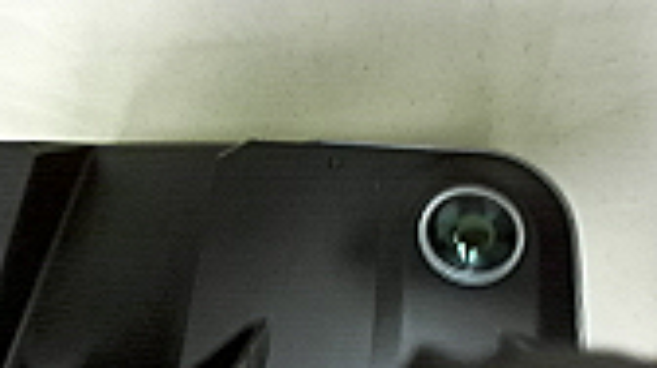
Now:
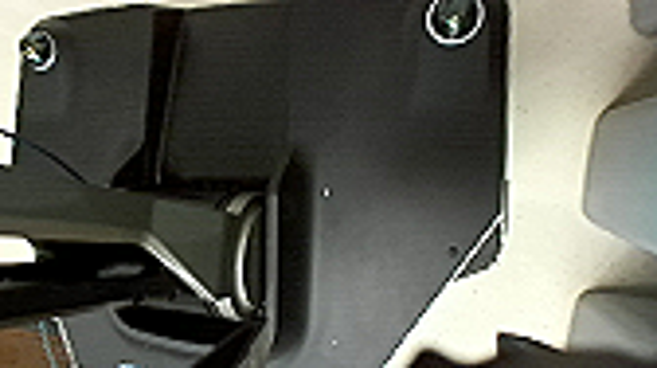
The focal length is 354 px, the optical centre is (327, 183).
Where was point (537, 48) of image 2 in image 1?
[585, 204]
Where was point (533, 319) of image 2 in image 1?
out of view
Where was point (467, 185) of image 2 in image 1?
out of view
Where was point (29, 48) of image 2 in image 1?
out of view
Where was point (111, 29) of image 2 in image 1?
out of view
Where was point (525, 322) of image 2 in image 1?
out of view
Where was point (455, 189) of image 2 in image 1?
out of view
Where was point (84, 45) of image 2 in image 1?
out of view
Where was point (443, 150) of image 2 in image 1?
out of view
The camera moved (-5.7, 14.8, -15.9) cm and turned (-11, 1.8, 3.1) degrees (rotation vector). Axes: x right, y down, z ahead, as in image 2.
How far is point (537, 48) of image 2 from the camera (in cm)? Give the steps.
Same point in image 1: (585, 204)
Lens distortion: small
With the camera's turn undone = (585, 204) rotated by (11, -1.8, -3.1) degrees = (570, 122)
Disparity in y = 122 - 48 = 74 px
Pixels from centre = 122 - 183 = -61 px
Depth = (focal length × move down - pixels from centre × move ahead) / disparity = (354 × 14.8 - (-61) × (-15.9)) / 74 = (5239.2 - 969.9) / 74 = 4269.3 / 74 = 57.7 cm
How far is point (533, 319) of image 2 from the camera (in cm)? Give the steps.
Same point in image 1: out of view, so can't triangulate
Depth by eye ≈ 59.6 cm
